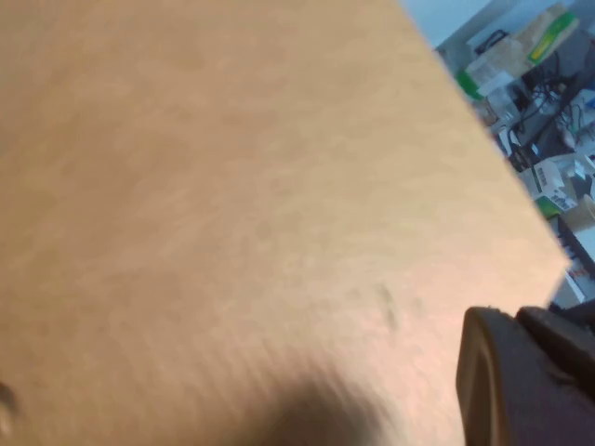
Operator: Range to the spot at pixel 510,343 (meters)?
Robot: 0.097 meters.
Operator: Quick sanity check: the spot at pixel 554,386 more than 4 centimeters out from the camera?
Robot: Yep.
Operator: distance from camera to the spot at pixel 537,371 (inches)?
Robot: 3.5 inches.
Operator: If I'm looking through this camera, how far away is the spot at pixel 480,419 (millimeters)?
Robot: 103 millimeters.
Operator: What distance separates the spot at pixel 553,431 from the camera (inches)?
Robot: 2.8 inches.
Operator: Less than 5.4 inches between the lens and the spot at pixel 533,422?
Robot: Yep.
